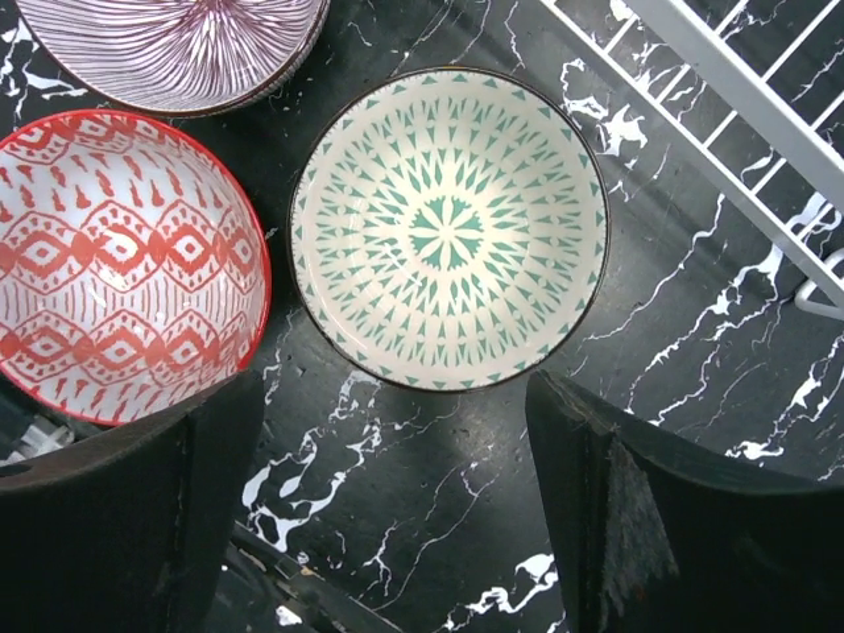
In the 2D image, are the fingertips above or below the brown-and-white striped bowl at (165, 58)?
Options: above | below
below
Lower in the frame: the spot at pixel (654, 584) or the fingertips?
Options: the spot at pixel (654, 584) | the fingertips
the spot at pixel (654, 584)
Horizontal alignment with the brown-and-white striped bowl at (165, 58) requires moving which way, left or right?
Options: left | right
left
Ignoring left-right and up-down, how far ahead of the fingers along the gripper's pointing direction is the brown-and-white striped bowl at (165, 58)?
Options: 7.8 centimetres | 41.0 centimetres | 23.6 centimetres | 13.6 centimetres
13.6 centimetres
